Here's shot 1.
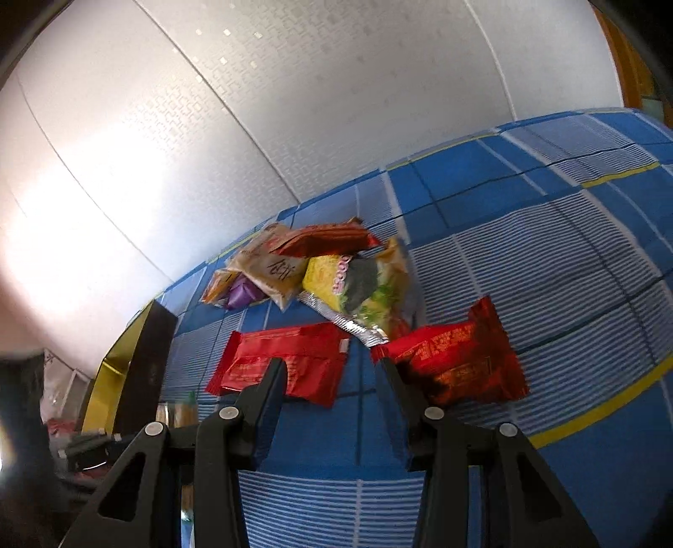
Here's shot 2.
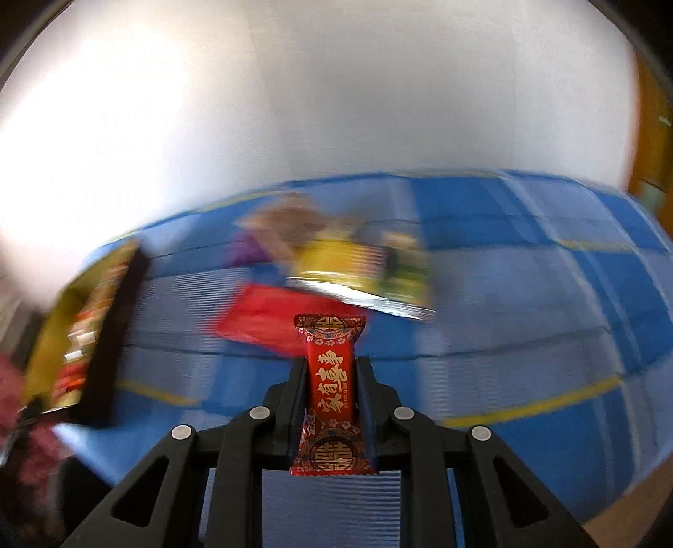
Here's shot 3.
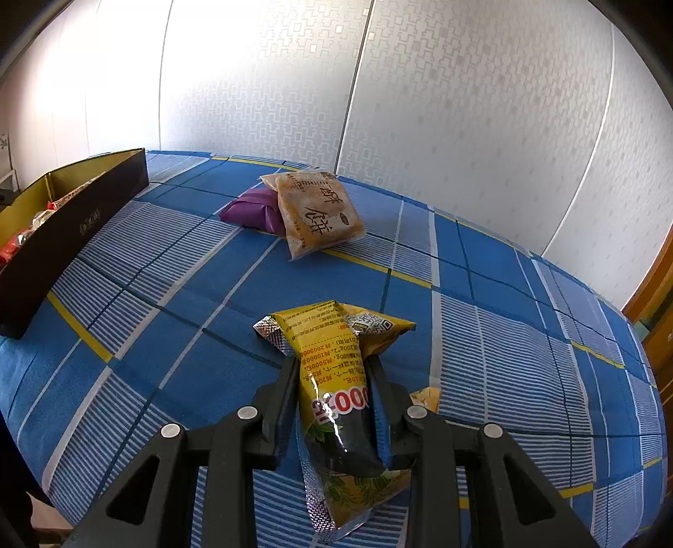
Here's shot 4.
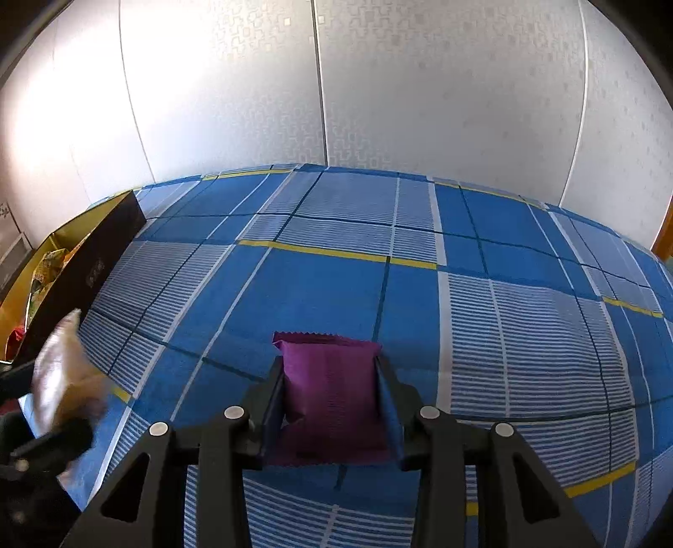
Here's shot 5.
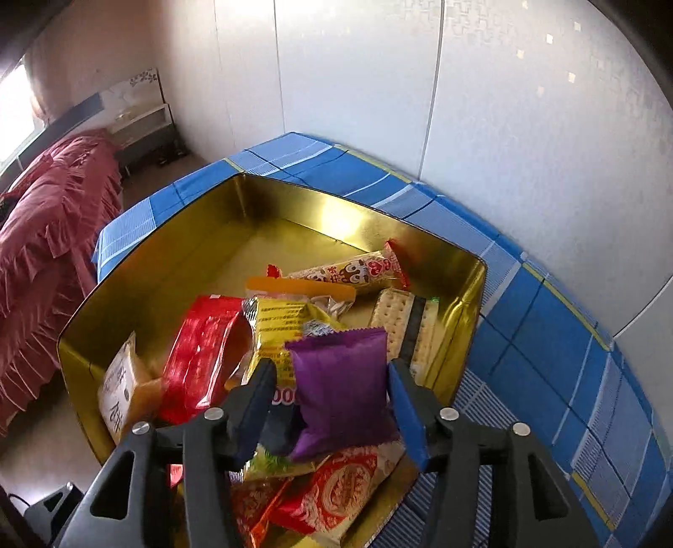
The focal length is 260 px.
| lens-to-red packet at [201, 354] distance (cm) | 16 |
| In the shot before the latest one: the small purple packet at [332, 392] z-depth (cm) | 10 |
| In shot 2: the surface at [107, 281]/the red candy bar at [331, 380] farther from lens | surface at [107, 281] |
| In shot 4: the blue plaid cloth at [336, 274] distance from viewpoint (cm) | 18 |
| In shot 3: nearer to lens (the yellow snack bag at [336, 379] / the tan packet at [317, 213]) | yellow snack bag |
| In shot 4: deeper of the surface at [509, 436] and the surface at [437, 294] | surface at [437, 294] |
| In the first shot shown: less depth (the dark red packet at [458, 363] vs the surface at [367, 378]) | dark red packet at [458, 363] |
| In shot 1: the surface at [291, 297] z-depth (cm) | 22 |
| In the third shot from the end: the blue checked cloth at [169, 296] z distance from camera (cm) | 15 |
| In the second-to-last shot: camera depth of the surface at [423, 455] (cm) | 6 |
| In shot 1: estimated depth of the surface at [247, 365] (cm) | 18 |
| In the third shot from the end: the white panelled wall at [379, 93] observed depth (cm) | 28 |
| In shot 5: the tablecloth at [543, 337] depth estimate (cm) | 19 |
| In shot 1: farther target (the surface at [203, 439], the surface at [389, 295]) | surface at [389, 295] |
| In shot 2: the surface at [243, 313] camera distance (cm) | 21 |
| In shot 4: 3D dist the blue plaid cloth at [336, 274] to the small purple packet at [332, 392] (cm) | 10 |
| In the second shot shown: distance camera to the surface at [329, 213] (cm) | 30 |
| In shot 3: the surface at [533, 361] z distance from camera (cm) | 16 |
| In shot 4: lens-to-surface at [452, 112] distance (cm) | 25 |
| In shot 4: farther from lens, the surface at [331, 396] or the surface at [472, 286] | surface at [472, 286] |
